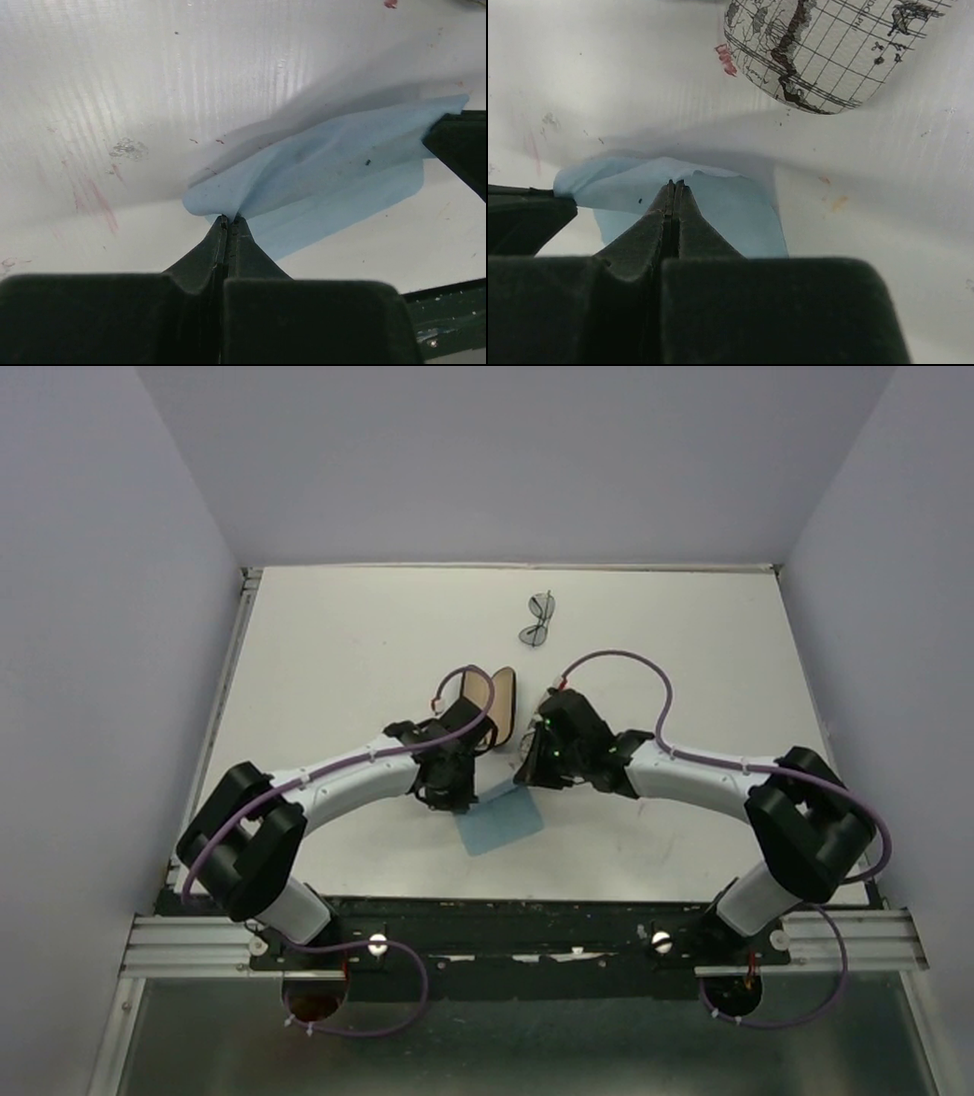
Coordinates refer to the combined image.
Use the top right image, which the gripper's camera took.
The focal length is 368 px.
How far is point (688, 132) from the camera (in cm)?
19.1
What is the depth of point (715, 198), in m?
0.186
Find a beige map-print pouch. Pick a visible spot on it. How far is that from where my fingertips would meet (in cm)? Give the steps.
Where the fingertips would meet: at (677, 195), depth ≈ 14.9 cm
Beige map-print pouch: at (839, 15), depth ≈ 10.5 cm
Forward = object depth − fingertip depth = 10.5 − 14.9 = -4.4 cm
Right of the fingertips ≈ 4.8 cm
Down from the fingertips ≈ -5.7 cm
Distance = √(forward² + right² + down²) = √((-4.4)² + 4.8² + (-5.7)²) = 8.7 cm
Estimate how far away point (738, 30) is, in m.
0.126
